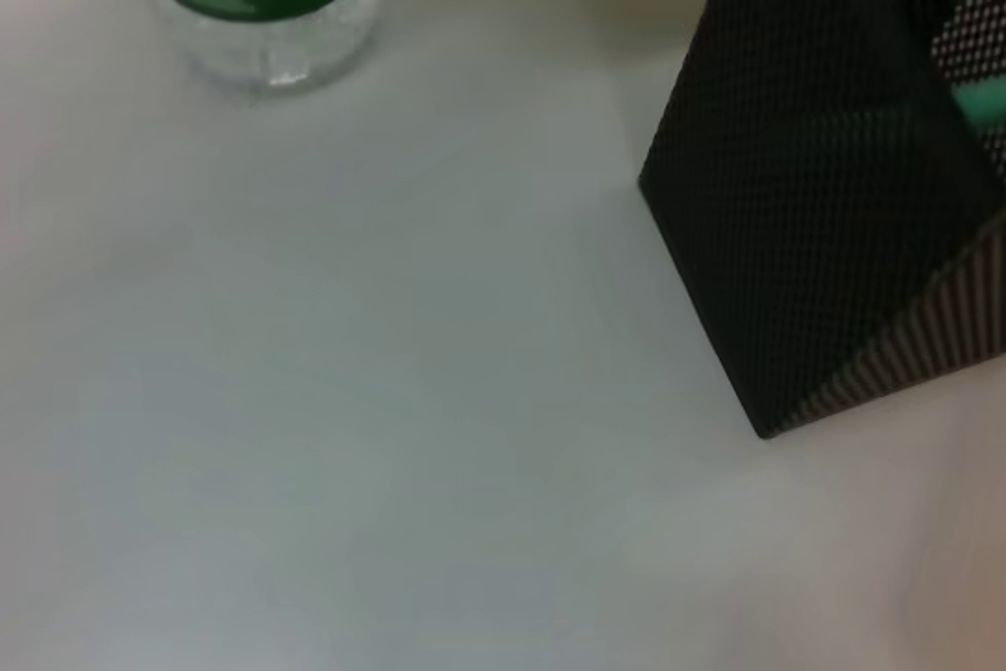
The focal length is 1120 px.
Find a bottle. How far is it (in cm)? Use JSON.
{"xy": [259, 45], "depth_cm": 25.8}
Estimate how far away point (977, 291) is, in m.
0.184
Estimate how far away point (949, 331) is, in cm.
20.8
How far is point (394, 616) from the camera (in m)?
0.238
